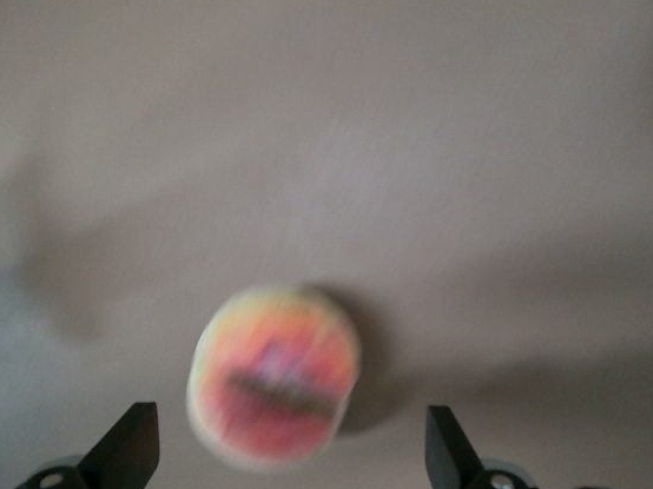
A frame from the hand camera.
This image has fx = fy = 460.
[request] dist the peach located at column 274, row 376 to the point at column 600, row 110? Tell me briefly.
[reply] Straight line: 188 mm.
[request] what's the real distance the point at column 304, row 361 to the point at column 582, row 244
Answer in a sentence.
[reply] It's about 137 mm.
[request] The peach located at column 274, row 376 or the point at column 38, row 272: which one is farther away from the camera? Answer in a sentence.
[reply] The point at column 38, row 272 is further away.
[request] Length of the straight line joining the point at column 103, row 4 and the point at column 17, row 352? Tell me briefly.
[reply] Somewhere around 248 mm.
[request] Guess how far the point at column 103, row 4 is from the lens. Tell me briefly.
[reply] Estimated at 284 mm.
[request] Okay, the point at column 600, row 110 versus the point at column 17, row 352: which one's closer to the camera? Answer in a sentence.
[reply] That's the point at column 600, row 110.
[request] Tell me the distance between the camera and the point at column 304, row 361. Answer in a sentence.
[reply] Its depth is about 212 mm.
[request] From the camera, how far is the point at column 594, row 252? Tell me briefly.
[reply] Approximately 203 mm.
